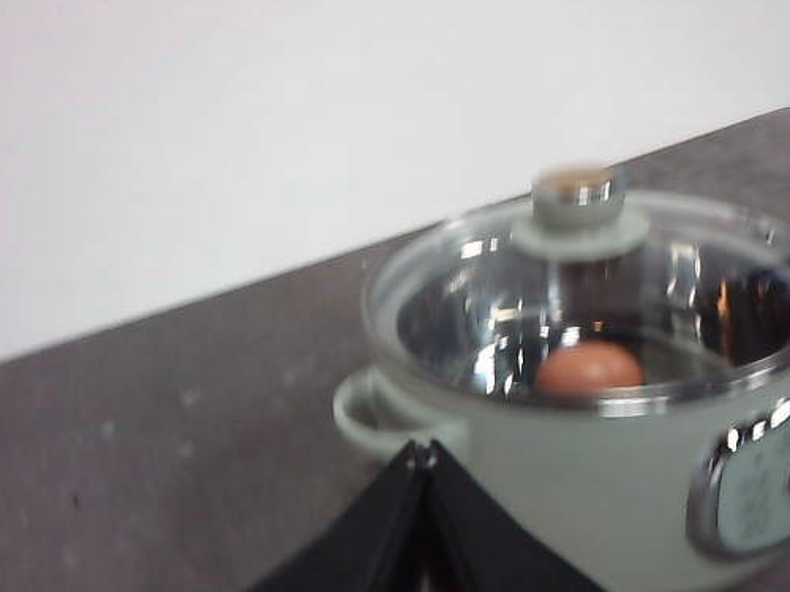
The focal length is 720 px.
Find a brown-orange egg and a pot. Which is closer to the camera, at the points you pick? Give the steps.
Brown-orange egg: at (588, 368), depth: about 39.7 cm
Pot: at (616, 463), depth: about 28.6 cm
Compare the depths: 28.6 < 39.7
Answer: pot
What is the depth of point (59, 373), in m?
0.664
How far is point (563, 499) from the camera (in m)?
0.299
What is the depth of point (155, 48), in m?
0.659
